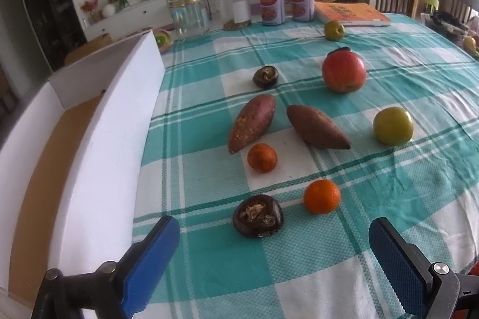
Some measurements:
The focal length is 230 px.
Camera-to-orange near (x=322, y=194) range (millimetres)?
205 mm.
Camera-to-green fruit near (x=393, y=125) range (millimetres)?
243 mm.
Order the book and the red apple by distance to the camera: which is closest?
The red apple.
